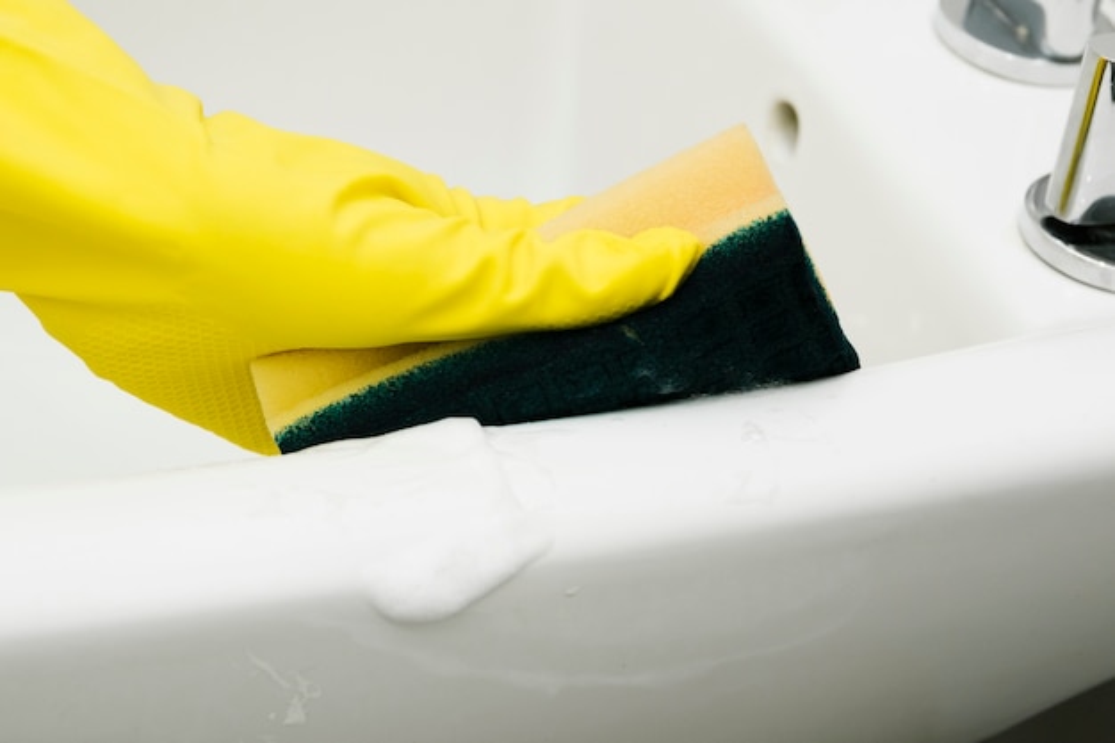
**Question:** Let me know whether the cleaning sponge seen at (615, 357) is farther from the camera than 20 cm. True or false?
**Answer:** True

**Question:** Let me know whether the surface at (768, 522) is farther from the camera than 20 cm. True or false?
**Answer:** True

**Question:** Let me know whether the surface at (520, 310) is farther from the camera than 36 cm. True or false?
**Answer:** True

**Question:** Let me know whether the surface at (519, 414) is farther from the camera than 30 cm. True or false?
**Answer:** True

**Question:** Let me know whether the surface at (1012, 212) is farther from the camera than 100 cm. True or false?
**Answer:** False

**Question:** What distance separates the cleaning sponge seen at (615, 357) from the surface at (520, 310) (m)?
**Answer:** Best guess: 0.024 m.

